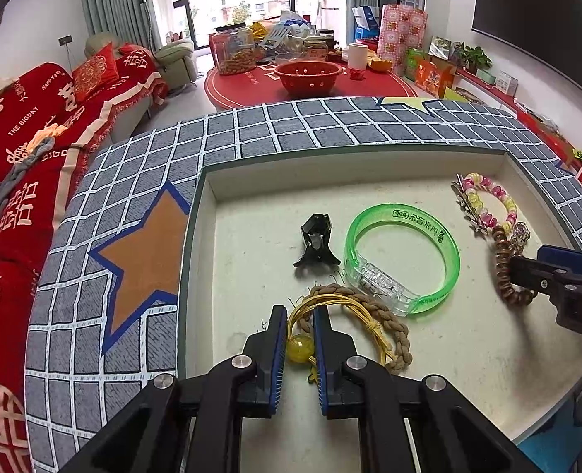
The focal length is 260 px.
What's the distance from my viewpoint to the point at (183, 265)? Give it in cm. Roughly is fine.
12 cm
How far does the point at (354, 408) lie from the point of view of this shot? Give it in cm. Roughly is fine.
6 cm
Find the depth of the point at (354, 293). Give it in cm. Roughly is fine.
14 cm
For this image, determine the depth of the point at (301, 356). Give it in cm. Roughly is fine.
11 cm
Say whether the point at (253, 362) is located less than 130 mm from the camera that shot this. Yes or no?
yes
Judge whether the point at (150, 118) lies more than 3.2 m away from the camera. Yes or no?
no
